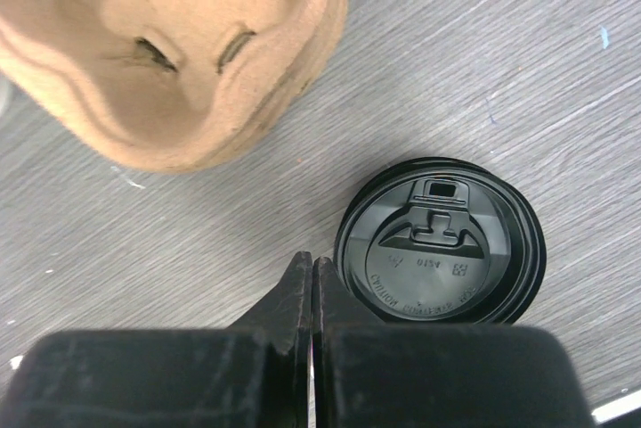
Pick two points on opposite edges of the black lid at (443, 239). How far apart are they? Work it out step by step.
True size: about 9.0 cm
Edges: (336, 239), (543, 239)
Size in pixels = 543 - 336 = 207 px
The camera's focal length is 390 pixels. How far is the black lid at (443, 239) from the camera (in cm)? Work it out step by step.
Distance from the camera = focal length * true size / size in pixels = 390 * 9.0 / 207 = 17.0 cm
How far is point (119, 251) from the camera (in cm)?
21.7
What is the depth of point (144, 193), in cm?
20.9
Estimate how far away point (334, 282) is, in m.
0.11
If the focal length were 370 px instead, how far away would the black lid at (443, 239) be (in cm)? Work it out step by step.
Distance from the camera = focal length * true size / size in pixels = 370 * 9.0 / 207 = 16.1 cm
